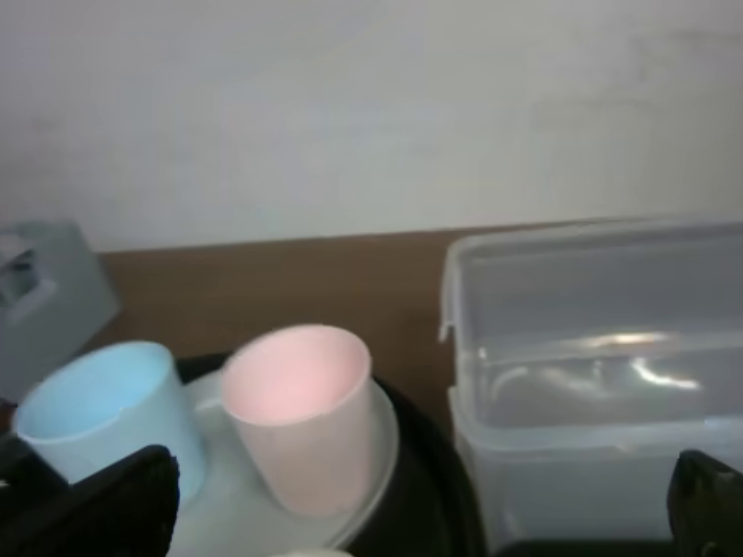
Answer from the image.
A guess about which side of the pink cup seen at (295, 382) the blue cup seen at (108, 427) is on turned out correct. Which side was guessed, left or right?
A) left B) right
A
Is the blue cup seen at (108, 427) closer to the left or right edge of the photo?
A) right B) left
B
